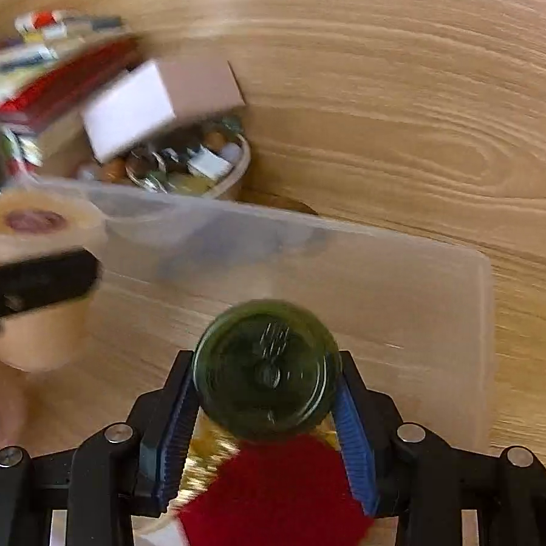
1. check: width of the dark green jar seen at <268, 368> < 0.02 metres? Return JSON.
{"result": false}
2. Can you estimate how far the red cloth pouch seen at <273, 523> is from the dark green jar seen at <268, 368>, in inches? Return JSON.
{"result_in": 2.8}
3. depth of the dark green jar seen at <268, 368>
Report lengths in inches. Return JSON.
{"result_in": 4.0}
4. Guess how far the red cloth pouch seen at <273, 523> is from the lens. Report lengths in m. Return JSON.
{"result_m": 0.120}
